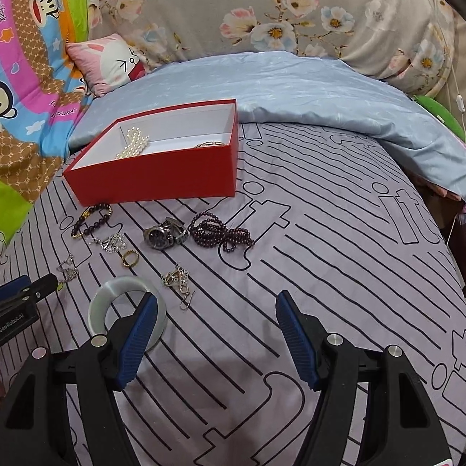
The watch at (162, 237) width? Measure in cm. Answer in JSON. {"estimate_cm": 2.4}
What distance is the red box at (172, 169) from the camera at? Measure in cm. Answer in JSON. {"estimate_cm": 22.7}
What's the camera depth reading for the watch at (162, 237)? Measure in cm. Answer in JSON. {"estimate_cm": 21.5}
